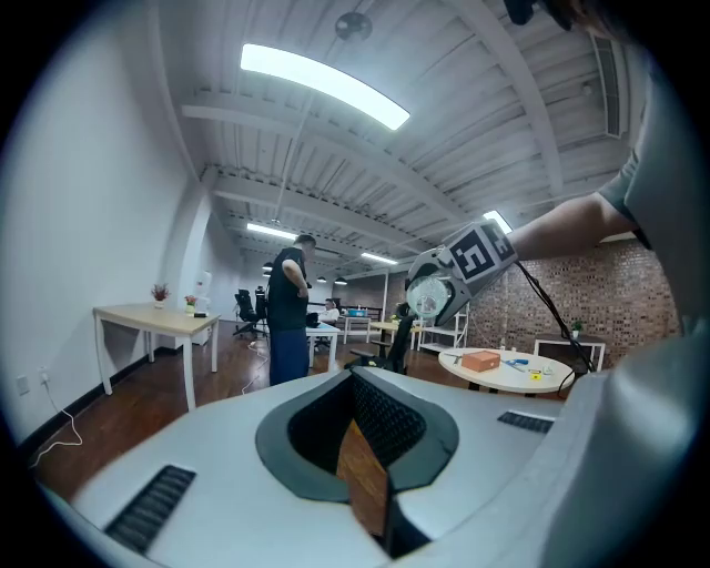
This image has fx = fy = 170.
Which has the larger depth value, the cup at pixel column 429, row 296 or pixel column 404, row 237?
Pixel column 404, row 237
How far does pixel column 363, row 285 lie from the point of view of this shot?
Approx. 5.18 m
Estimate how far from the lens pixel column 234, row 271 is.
Approx. 4.90 m
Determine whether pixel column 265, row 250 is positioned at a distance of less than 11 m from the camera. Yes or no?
Yes
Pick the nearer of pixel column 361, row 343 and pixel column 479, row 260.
Pixel column 479, row 260
